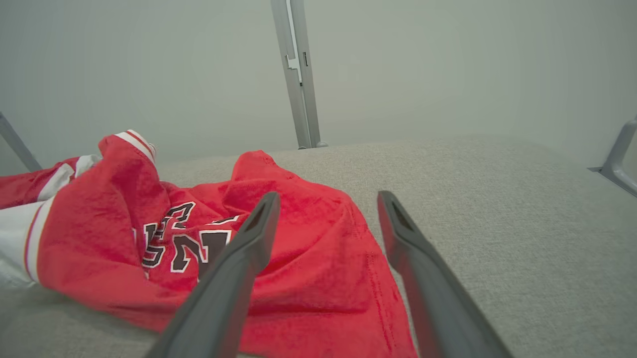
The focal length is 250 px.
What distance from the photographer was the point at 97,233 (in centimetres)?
20.6

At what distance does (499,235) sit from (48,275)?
1.260 feet

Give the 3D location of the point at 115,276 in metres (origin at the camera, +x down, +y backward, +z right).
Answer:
(0.079, -0.192, -0.164)

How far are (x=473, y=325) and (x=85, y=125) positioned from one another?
1075mm

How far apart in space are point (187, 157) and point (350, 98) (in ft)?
1.84

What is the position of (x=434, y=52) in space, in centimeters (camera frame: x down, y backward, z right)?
(-32.7, -62.8, 30.2)

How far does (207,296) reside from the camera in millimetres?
62

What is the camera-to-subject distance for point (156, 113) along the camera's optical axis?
2.413ft

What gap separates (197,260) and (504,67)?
821 mm

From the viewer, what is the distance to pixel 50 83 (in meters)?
0.69

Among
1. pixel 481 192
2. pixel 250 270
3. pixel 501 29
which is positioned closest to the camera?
pixel 250 270

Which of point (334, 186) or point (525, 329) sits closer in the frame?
point (525, 329)

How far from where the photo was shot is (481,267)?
0.20 metres

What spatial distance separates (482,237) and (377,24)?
0.58 metres

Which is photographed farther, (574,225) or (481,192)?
(481,192)

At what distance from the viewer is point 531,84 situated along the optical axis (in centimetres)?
65.1

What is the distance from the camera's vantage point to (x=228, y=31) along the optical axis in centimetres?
61.9

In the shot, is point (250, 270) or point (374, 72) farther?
point (374, 72)

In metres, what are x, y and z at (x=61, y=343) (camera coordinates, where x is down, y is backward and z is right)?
(0.138, -0.188, -0.213)

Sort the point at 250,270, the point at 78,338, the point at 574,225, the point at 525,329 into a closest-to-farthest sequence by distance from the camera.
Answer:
the point at 250,270 → the point at 525,329 → the point at 78,338 → the point at 574,225

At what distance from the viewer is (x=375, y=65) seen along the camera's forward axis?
0.65m

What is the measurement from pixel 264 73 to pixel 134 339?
0.64 metres

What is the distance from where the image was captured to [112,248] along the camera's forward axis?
208mm
